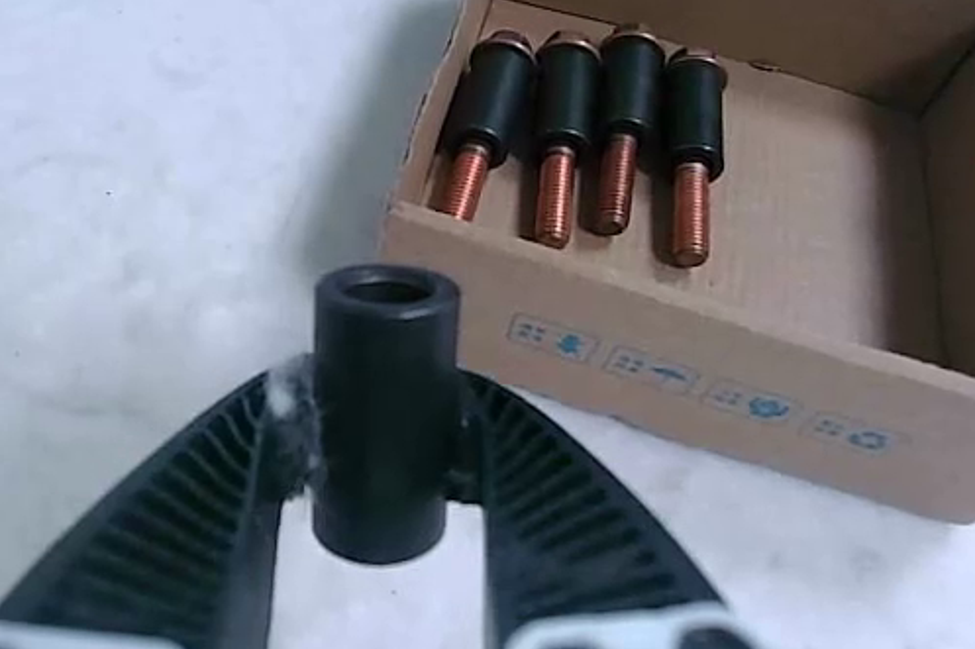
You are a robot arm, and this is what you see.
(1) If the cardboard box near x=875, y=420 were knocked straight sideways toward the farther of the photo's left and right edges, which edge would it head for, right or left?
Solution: left
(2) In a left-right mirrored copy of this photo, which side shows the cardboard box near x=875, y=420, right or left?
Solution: left
